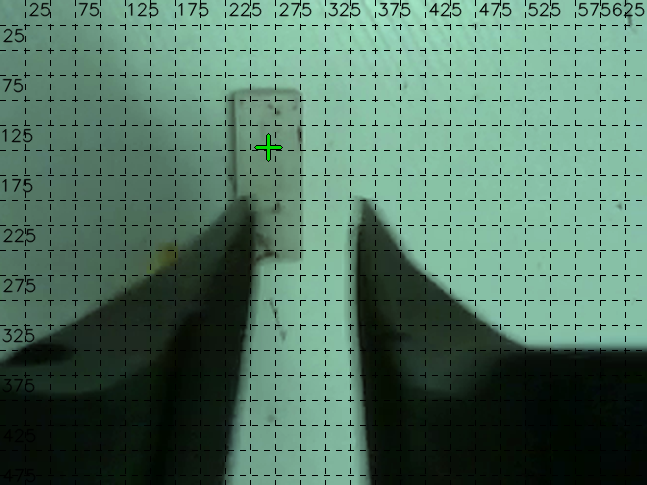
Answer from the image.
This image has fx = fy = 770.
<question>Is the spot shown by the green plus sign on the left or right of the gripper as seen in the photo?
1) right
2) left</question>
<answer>2</answer>
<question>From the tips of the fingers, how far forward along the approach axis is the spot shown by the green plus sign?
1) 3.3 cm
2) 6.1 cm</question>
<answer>2</answer>
